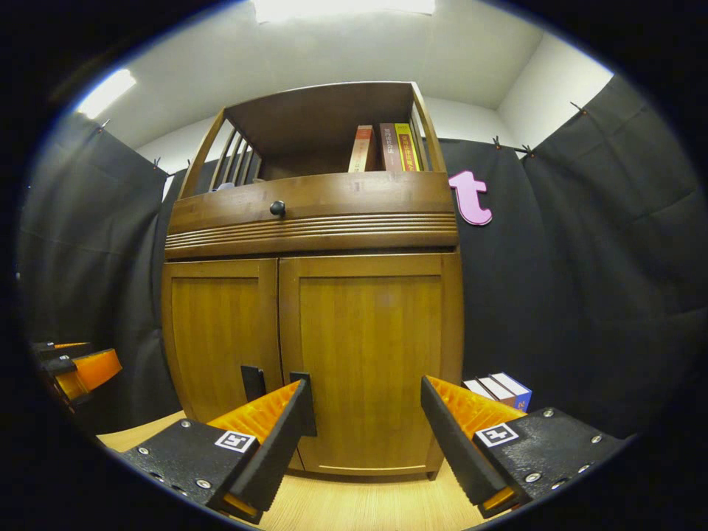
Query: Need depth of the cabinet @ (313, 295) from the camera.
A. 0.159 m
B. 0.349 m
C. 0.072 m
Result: B
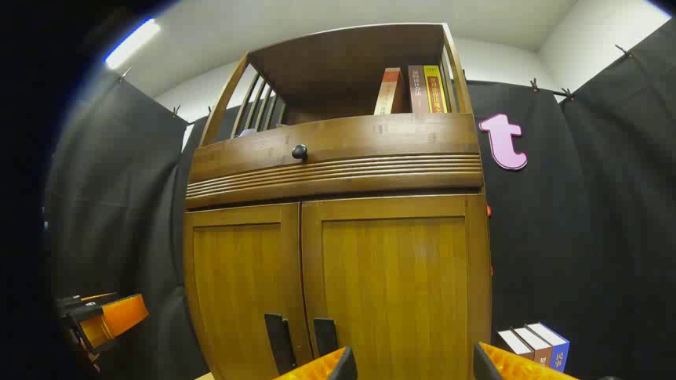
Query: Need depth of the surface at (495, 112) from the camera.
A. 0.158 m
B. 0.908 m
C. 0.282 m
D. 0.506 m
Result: B
